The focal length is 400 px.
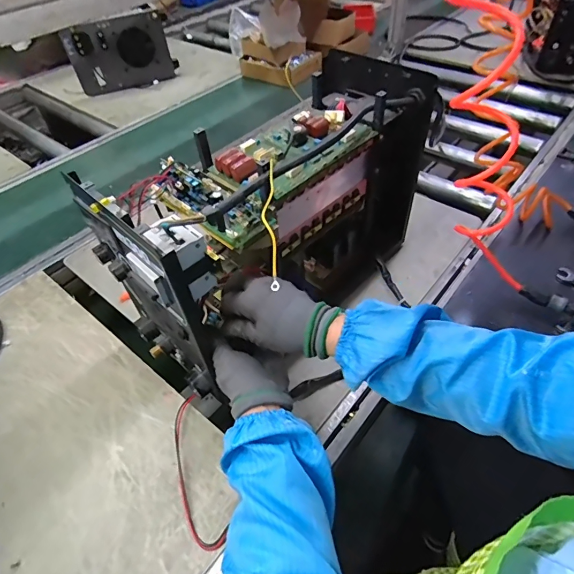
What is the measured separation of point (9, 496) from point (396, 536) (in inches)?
35.63

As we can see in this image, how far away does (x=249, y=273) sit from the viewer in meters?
0.569

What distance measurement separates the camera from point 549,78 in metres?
1.212

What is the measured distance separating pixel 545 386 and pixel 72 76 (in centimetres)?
170.0

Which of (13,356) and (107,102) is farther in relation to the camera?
(107,102)

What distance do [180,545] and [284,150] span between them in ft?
1.638

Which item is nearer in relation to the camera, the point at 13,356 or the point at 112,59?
the point at 13,356

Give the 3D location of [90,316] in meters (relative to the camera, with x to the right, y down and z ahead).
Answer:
(-0.337, 0.051, 0.684)

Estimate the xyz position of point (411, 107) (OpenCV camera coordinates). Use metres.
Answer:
(0.188, -0.270, 0.600)

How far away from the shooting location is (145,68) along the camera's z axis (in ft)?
4.427

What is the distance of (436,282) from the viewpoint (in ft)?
2.235

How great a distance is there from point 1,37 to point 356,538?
1.257 meters

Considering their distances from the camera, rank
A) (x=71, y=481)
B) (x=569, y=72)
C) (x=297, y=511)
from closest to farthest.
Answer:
(x=297, y=511)
(x=71, y=481)
(x=569, y=72)

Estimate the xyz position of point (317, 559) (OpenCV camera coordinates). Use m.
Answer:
(0.025, 0.221, 0.324)

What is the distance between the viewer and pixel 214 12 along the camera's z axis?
1888 millimetres

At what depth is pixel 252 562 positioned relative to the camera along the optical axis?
0.330 m

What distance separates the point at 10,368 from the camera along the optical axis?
621mm

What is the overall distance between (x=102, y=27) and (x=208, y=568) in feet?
4.709

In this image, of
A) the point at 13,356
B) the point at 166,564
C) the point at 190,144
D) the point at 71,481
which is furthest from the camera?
the point at 190,144

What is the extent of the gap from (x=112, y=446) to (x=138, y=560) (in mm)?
144

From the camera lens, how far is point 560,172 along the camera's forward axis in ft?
2.850

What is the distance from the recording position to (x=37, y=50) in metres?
1.450

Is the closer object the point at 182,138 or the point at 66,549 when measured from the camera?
the point at 66,549
